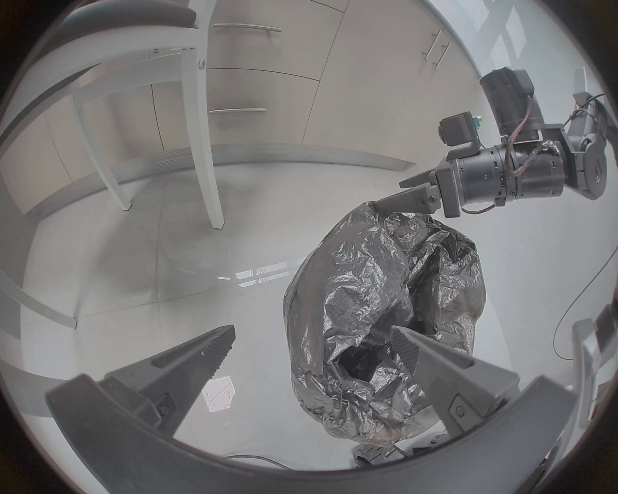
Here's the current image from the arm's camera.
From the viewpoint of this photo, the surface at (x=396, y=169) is 36.9in away.
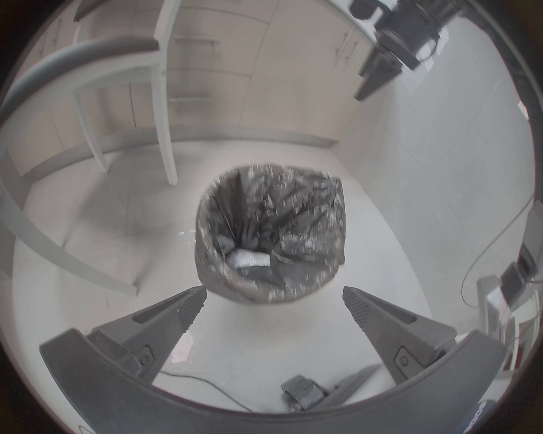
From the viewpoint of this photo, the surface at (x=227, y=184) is 8.9in away.
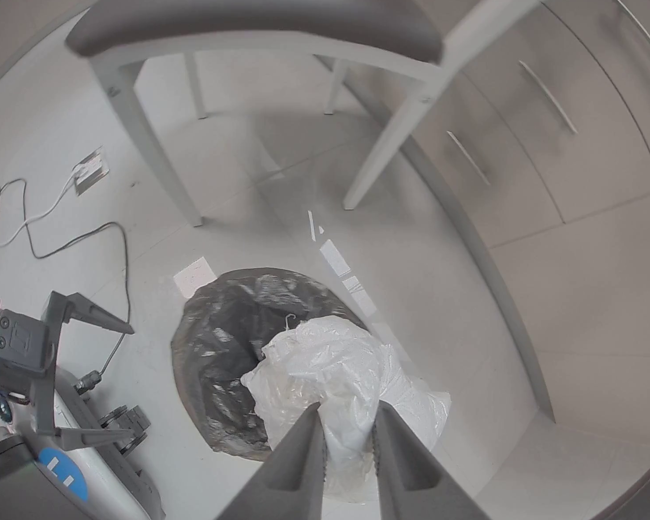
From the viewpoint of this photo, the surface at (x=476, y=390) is 21.7in away.
